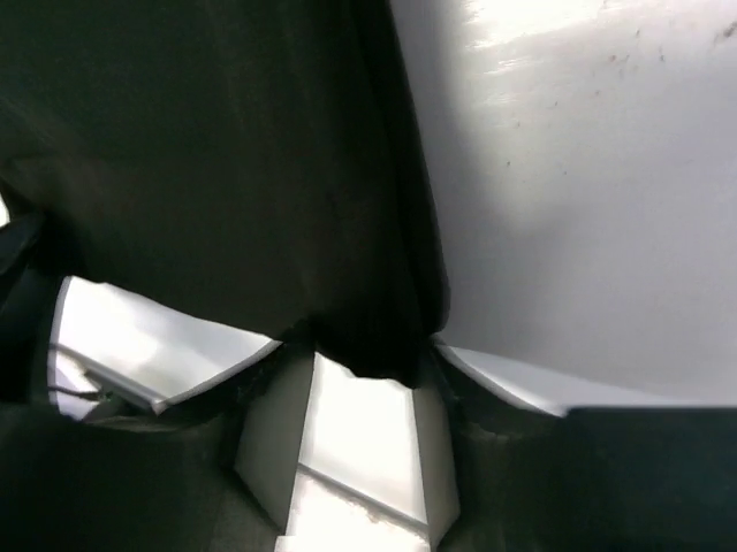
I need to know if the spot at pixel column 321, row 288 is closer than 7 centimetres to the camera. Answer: no
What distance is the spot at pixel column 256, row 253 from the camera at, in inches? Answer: Looks like 6.5 inches.
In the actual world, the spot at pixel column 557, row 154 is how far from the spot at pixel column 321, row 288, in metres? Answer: Looks like 0.086 metres.
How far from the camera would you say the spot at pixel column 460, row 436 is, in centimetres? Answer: Close to 6.2 centimetres.
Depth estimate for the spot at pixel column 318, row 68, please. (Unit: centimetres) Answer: The spot at pixel column 318, row 68 sits about 10.2 centimetres away.
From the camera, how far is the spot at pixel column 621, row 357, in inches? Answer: The spot at pixel column 621, row 357 sits about 4.4 inches away.
